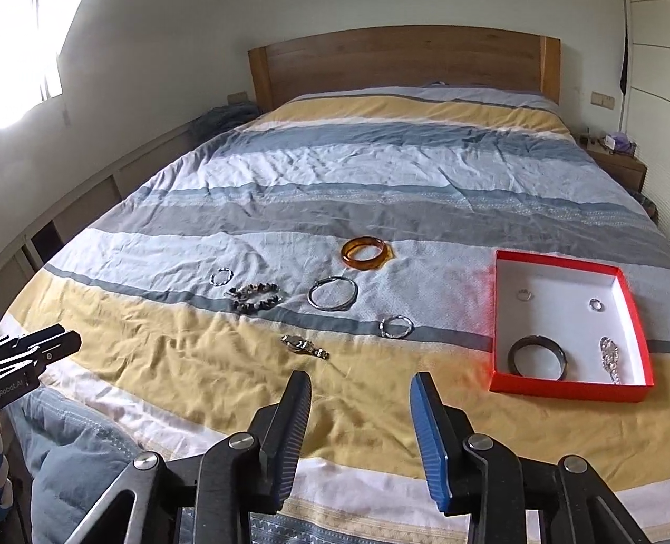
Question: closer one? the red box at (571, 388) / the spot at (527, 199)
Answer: red box at (571, 388)

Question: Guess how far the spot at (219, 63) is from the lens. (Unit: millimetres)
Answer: 1821

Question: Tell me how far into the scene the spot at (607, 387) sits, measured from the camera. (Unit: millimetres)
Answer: 232

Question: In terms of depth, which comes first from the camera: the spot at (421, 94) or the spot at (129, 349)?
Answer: spot at (129, 349)

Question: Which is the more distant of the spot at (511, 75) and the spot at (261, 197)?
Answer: spot at (511, 75)

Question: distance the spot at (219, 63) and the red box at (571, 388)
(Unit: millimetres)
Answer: 2459

